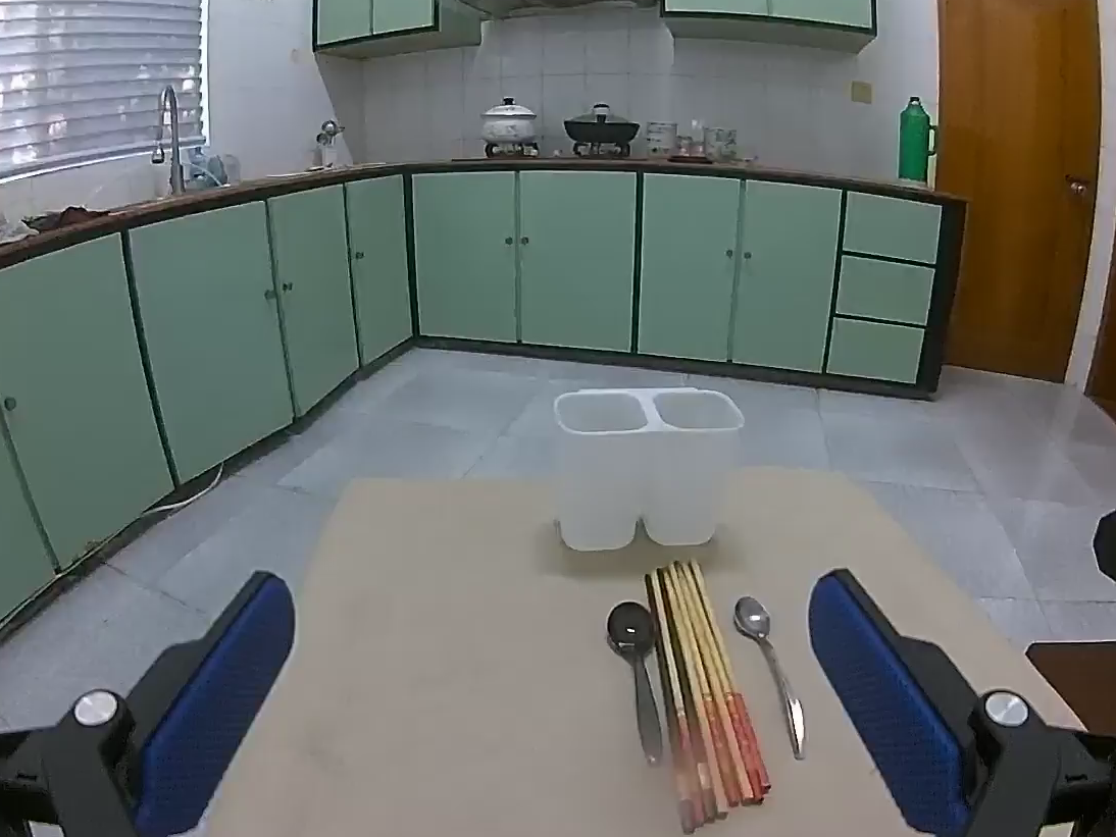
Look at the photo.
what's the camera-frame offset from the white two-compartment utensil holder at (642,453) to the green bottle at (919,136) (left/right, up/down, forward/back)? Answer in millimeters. 1308 millimeters right; 1061 millimeters up; 1430 millimeters forward
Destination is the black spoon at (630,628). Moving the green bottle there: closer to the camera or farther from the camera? Closer
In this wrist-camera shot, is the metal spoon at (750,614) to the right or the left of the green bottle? Left
